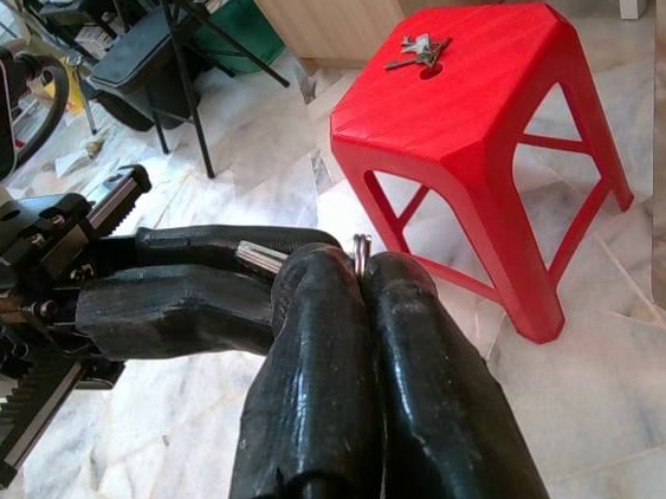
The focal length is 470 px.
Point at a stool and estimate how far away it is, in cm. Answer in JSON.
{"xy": [441, 127], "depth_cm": 59.2}
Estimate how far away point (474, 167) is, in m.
0.56
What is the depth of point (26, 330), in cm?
15.0
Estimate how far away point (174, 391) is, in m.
1.17
